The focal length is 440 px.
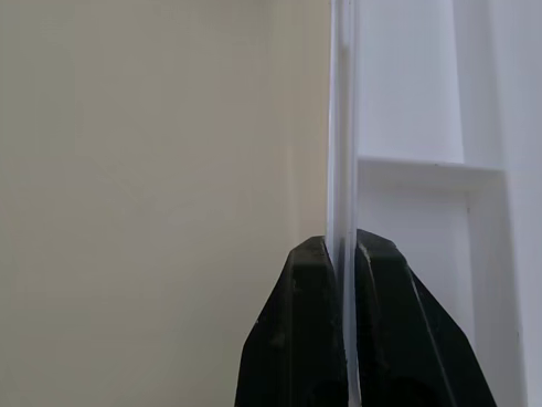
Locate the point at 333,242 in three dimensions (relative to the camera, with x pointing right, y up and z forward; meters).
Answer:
(0.014, -0.009, 0.096)

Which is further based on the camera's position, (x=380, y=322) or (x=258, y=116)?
(x=258, y=116)

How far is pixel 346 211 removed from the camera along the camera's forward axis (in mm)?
104

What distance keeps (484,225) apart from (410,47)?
57 mm

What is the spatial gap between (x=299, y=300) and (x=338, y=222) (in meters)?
0.038

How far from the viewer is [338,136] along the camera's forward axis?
117 millimetres

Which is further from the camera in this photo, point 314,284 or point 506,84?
point 506,84

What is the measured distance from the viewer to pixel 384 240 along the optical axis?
0.279 feet

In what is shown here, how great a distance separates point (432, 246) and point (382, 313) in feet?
0.168

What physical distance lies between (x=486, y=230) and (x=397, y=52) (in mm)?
57

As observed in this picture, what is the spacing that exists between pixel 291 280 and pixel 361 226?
44mm

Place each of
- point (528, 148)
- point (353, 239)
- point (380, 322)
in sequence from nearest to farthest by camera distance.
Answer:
point (380, 322)
point (353, 239)
point (528, 148)

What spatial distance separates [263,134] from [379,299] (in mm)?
66

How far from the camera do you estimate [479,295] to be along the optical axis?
10.9 cm

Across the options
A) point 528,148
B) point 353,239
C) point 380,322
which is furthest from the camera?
point 528,148

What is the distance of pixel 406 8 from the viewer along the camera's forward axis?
0.428ft

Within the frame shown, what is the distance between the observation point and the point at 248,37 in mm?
130

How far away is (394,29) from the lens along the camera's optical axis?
12.8 cm

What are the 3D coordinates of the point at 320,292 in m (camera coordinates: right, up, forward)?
(0.008, -0.014, 0.068)

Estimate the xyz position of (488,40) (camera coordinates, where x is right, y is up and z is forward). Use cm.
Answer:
(6.7, 5.0, 12.9)

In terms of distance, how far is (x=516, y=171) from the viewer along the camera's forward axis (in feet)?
0.383

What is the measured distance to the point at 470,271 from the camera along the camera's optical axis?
4.34 inches

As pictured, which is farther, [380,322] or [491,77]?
[491,77]
